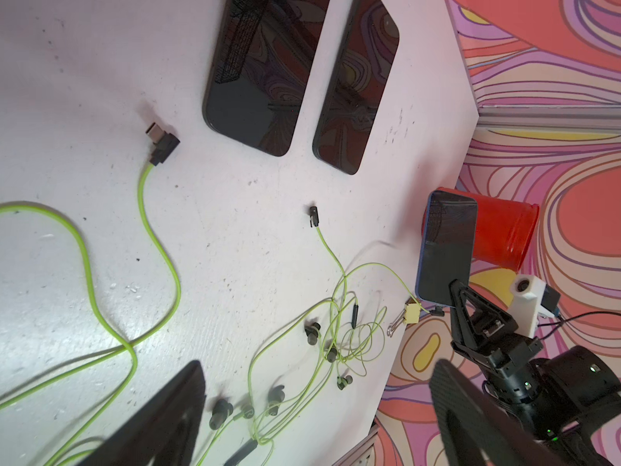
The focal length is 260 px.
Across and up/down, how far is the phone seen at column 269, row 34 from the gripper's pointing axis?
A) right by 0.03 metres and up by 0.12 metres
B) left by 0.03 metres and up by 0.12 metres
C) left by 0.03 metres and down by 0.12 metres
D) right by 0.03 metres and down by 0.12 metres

B

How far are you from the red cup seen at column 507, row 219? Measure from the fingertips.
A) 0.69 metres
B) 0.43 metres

B

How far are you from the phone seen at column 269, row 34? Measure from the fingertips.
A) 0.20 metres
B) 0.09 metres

A

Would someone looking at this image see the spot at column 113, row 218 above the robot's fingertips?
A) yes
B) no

A

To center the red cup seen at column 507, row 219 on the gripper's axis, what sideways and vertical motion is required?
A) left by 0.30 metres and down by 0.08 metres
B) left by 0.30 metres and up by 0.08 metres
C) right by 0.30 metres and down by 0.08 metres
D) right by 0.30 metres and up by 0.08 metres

C

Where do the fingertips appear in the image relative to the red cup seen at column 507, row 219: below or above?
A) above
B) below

B

